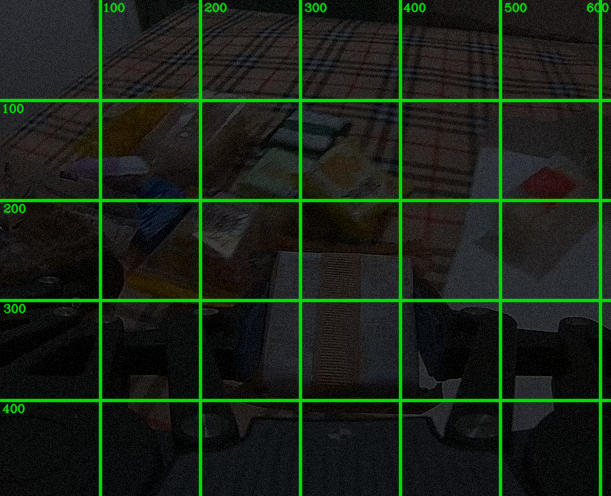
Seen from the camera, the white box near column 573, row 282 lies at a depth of 27.5 cm.
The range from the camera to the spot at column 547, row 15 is 133.6 cm.
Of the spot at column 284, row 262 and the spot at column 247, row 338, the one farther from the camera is the spot at column 284, row 262.
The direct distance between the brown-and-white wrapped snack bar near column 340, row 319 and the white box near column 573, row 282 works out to 22.3 cm.
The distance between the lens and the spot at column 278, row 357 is 12.1 cm.
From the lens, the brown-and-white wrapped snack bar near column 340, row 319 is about 12.7 cm away.
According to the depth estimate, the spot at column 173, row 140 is 35.9 cm from the camera.
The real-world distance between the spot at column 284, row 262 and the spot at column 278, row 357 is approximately 3.2 cm.
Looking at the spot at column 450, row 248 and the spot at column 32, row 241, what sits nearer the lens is the spot at column 32, row 241.
